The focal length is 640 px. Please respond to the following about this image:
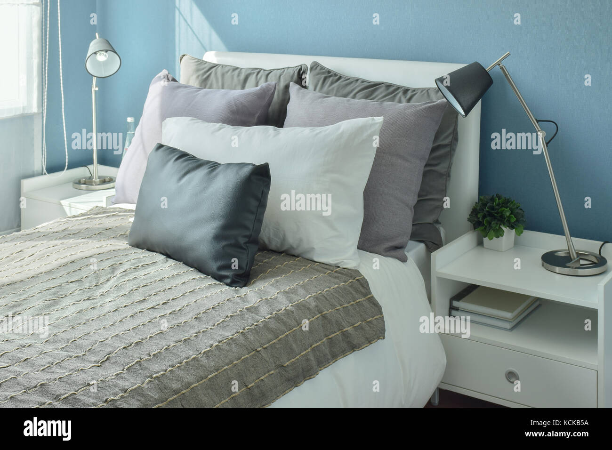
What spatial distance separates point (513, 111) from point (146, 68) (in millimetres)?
1791

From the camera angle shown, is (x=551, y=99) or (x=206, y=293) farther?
(x=551, y=99)

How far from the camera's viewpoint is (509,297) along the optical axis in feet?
6.81

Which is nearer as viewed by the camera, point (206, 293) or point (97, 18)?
point (206, 293)

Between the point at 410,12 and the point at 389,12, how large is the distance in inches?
3.3

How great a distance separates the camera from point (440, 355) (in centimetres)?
190

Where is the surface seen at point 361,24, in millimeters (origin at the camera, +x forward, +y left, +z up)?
(2424, -210, 760)

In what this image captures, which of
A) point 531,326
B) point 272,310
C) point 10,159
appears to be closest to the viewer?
point 272,310

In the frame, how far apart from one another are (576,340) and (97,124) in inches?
99.4

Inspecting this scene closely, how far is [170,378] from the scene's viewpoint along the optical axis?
1215 mm

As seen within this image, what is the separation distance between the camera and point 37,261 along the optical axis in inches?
70.0

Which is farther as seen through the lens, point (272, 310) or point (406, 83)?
point (406, 83)

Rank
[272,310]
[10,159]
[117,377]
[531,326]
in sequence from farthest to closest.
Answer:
1. [10,159]
2. [531,326]
3. [272,310]
4. [117,377]

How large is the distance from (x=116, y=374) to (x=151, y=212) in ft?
2.24

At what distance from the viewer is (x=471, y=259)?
6.84 ft

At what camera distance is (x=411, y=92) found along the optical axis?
6.88 ft

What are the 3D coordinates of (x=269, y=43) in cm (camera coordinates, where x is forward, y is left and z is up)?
(268, 16, 76)

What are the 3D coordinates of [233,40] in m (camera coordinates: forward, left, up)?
(2.79, 0.32, 0.80)

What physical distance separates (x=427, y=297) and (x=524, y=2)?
101cm

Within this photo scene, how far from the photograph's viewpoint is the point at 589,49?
1995mm

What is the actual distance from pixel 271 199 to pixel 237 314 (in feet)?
1.44

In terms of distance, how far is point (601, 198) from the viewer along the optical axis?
206 centimetres

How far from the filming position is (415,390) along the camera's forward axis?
70.6 inches
